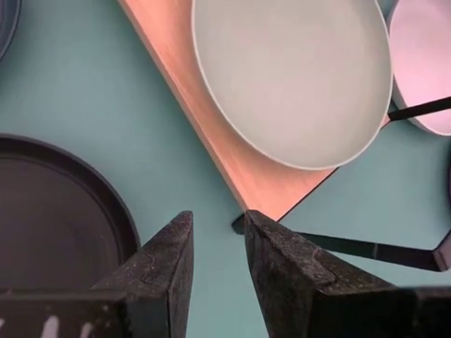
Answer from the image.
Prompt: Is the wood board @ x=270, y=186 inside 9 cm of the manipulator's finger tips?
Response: no

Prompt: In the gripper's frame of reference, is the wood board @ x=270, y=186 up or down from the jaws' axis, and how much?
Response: 4.5 cm down

